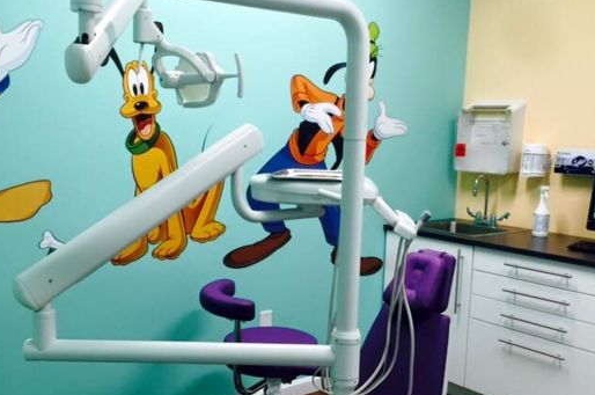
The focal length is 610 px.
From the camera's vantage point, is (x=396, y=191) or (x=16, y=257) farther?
(x=396, y=191)

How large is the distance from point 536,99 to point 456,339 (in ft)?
4.76

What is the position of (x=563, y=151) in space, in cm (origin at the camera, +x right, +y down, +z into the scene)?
(143, -25, 337)

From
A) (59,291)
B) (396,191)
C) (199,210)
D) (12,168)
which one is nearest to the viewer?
(59,291)

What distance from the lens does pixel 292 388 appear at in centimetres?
332

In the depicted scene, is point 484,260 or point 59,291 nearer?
point 59,291

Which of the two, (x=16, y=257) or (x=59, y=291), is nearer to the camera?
(x=59, y=291)

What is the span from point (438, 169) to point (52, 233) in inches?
93.1

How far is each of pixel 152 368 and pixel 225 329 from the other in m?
0.40

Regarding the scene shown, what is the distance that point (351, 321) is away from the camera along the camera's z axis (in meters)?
1.12

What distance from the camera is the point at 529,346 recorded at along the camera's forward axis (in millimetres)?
3010

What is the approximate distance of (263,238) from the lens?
3110 mm

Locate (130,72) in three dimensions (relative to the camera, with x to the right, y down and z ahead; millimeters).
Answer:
(-711, -531, 2576)

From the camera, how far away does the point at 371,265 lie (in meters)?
3.59

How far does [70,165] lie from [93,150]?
12 cm

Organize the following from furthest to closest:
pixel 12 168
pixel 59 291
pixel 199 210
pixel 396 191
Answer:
pixel 396 191, pixel 199 210, pixel 12 168, pixel 59 291

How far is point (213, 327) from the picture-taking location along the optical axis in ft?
9.72

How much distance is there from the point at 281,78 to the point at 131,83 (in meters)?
0.79

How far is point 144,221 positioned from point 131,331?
1.85 m

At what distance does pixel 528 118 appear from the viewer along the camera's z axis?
3627 millimetres

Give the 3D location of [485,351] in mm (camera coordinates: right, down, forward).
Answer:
(970, 795, 3190)

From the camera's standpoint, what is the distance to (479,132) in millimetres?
3704

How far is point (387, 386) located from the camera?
1953 mm
